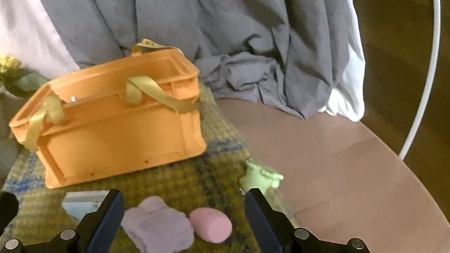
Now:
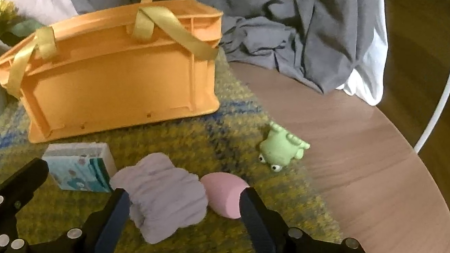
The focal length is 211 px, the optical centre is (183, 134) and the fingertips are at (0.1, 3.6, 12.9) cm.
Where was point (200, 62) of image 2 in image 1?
[184, 114]
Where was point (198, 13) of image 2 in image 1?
[177, 76]
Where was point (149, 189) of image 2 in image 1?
[149, 225]
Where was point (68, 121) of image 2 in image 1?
[79, 170]
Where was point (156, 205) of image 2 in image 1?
[155, 237]
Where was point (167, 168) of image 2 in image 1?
[161, 208]
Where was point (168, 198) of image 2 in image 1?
[164, 231]
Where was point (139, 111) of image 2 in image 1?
[138, 159]
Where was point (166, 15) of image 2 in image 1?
[150, 83]
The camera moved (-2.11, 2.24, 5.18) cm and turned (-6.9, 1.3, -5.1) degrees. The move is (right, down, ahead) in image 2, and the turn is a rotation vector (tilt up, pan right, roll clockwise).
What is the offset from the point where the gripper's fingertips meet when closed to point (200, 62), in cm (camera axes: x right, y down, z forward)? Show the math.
Match in image 1: (184, 114)
Lens distortion: too large to triangulate
Depth by eye ≈ 24.3 cm
Right of the camera ≈ 2.0 cm
Down from the camera ≈ -8.8 cm
Offset = (right, down, depth) - fingertips = (2.0, -8.8, 24.3) - (0.1, 3.6, 12.9) = (1.9, -12.4, 11.4) cm
Between the fingers? no
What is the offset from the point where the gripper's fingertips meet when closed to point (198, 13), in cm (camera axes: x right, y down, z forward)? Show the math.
Match in image 1: (177, 76)
Lens distortion: too large to triangulate
Depth by eye ≈ 24.8 cm
Right of the camera ≈ 2.0 cm
Down from the camera ≈ -16.2 cm
Offset = (right, down, depth) - fingertips = (2.0, -16.2, 24.8) - (0.1, 3.6, 12.9) = (1.9, -19.8, 11.9) cm
Between the fingers? no
